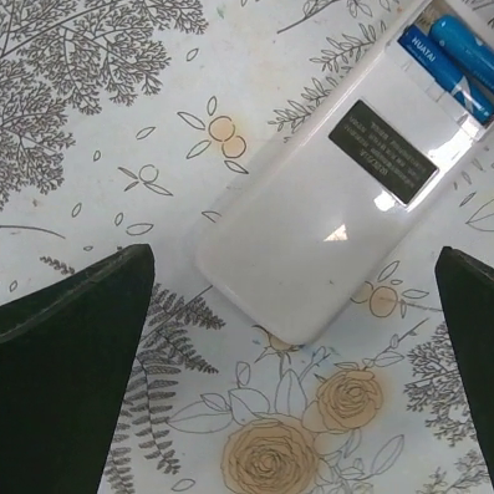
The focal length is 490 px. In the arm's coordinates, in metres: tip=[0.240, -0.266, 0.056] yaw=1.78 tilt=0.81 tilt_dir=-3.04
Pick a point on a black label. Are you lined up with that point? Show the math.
Black label: at (363, 136)
Spot straight below the gripper: (290, 248)
Offset right in the image ≈ 0.025 m
Offset up in the image ≈ 0.039 m
Image right, in the arm's axes = (cos(yaw), sin(yaw)) = (cos(1.78), sin(1.78)) = (-0.208, 0.978)
Image up, in the arm's axes = (-sin(yaw), cos(yaw)) = (-0.978, -0.208)
Move = offset right * image right + offset up * image up = 0.025 * (-0.208, 0.978) + 0.039 * (-0.978, -0.208) = (-0.043, 0.016) m
Goal = tip + move = (0.240, -0.266) + (-0.043, 0.016) = (0.197, -0.250) m
Length of the move = sqrt((-0.043)^2 + 0.016^2) = 0.046 m
Lined up (within 0.02 m)? 0.046 >= 0.02, so no
